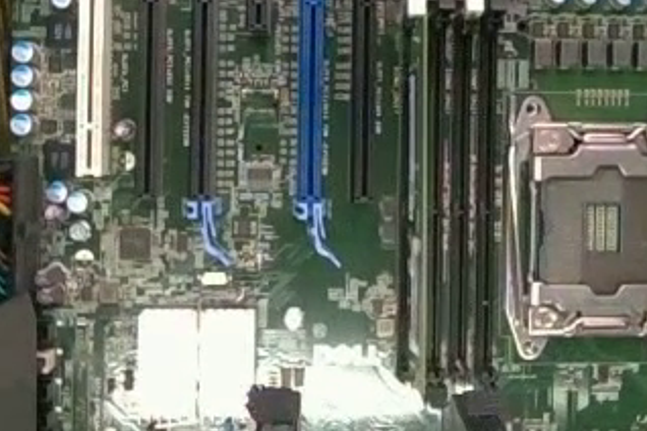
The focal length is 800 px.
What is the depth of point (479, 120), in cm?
31.5
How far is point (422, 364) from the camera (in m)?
0.308
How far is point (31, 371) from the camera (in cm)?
27.9
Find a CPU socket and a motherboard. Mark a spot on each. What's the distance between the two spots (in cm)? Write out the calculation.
CPU socket: at (603, 222), depth ~ 31.6 cm
Motherboard: at (371, 125), depth ~ 31.3 cm
Offset in the image plane ~ 10.0 cm
Depth offset = 31.6 - 31.3 = 0.3 cm
Total distance = sqrt(offset in the image plane**2 + depth offset**2) = sqrt(10.0**2 + 0.3**2) = 10.0 cm
